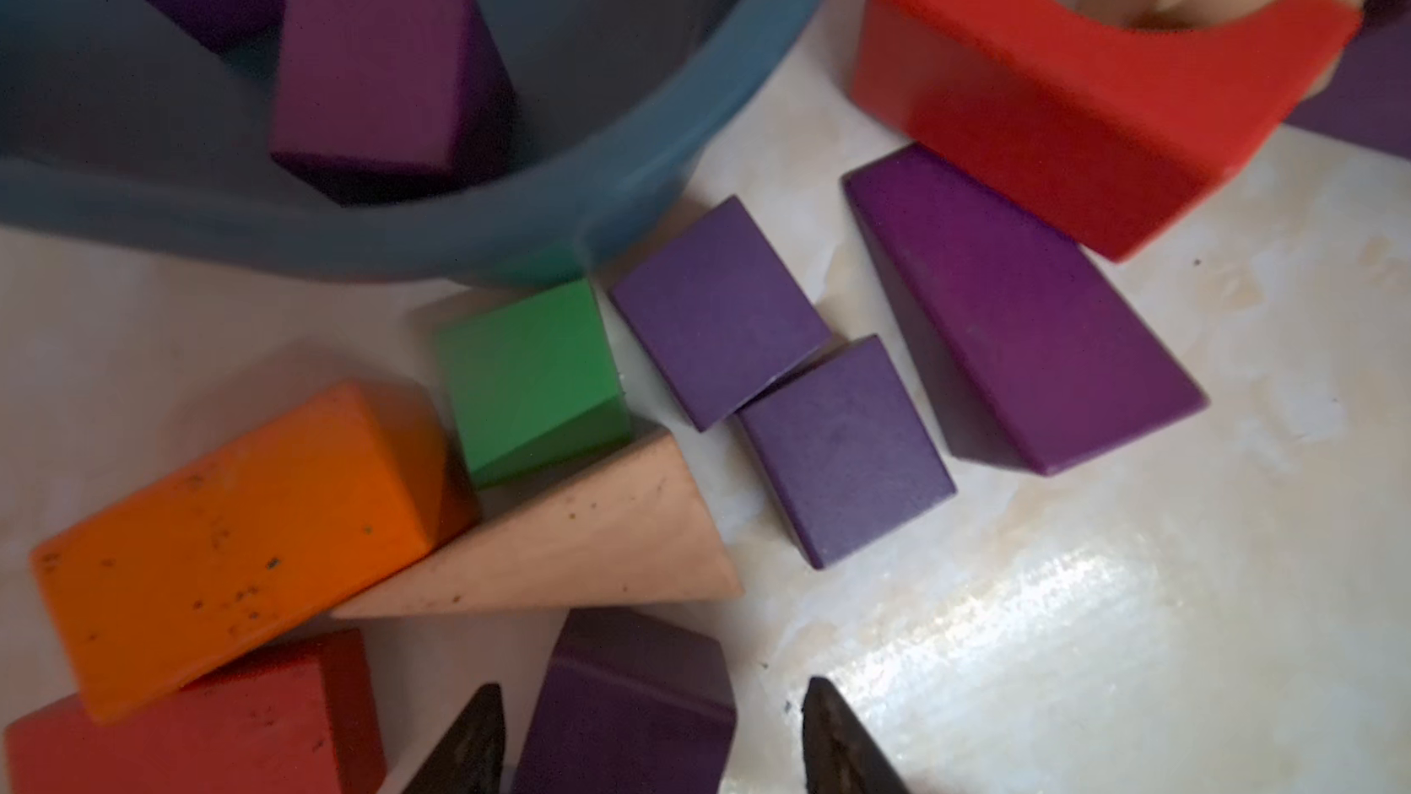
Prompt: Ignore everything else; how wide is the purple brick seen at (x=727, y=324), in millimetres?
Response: Just about 28 millimetres.

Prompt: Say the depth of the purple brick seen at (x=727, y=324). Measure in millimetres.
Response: It's 101 millimetres away.

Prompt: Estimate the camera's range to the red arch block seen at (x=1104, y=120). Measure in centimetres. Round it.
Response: Looks like 8 centimetres.

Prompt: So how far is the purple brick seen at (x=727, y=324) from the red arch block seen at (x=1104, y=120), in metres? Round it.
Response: approx 0.06 metres

